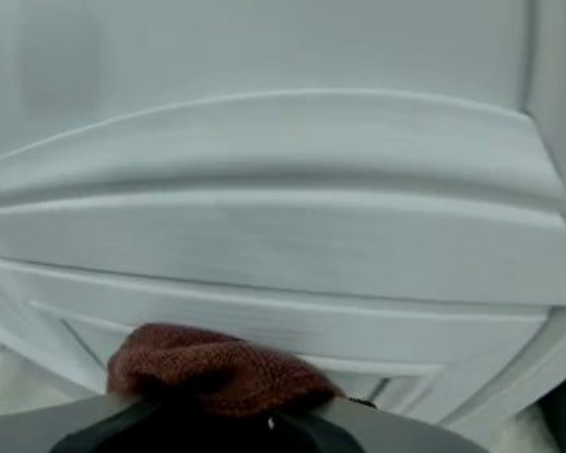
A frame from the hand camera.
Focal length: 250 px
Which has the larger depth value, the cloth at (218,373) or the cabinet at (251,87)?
The cloth.

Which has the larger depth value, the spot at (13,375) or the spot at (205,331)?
The spot at (13,375).

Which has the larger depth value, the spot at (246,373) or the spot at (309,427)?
The spot at (246,373).

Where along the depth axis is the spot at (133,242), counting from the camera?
5.9 cm.

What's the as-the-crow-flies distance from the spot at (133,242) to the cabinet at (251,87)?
4.9 cm.

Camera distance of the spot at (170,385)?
7.5 cm.

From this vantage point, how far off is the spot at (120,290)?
7.3 cm.

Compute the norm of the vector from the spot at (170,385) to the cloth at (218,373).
1.9 cm.

